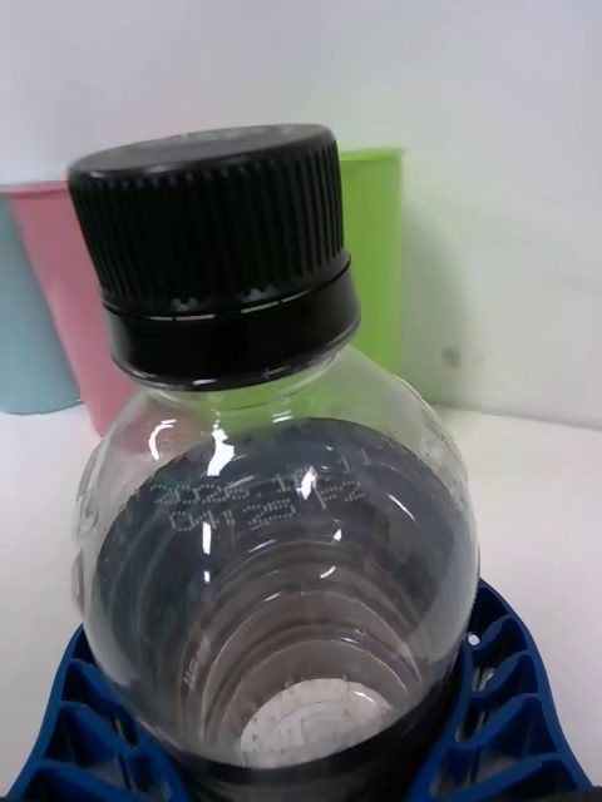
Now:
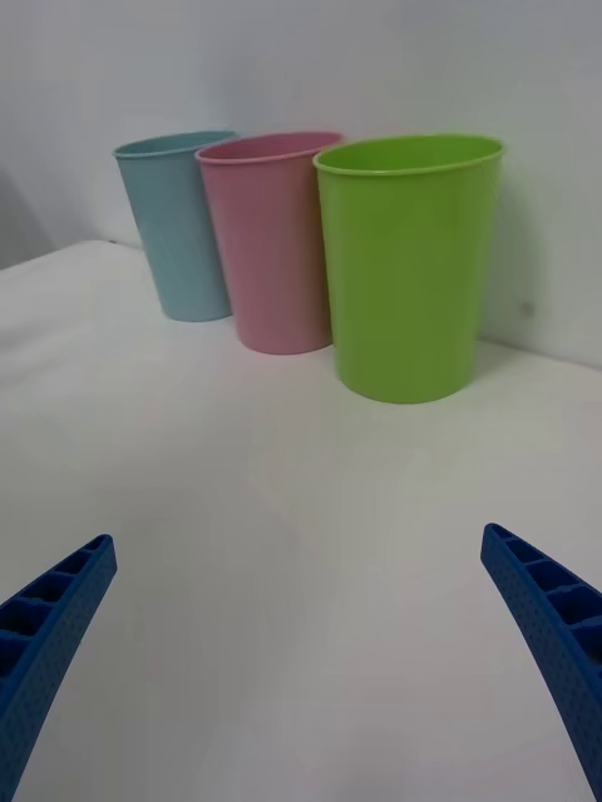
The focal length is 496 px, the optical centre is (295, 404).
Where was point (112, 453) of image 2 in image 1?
out of view
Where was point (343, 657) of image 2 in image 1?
out of view
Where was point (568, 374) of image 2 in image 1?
[513, 429]
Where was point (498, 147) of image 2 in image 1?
[394, 153]
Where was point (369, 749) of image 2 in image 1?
out of view
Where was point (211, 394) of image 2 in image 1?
[47, 514]
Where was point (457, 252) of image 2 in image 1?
[363, 282]
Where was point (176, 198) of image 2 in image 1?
out of view
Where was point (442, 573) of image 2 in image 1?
out of view
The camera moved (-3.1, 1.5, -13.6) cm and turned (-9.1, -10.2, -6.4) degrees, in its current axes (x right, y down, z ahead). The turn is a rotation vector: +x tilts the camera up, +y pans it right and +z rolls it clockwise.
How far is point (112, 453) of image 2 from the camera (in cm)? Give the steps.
Match in image 1: out of view, so can't triangulate
Depth ~ 47.9 cm
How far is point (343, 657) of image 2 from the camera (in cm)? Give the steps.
Match in image 1: out of view, so can't triangulate
Depth ~ 29.8 cm
